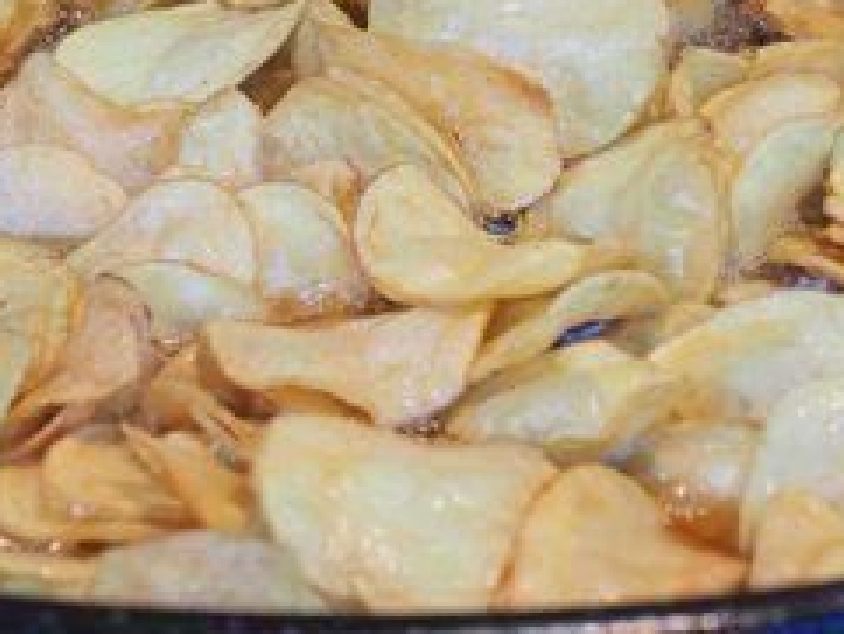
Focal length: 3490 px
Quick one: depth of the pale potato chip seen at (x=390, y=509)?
658 mm from the camera.

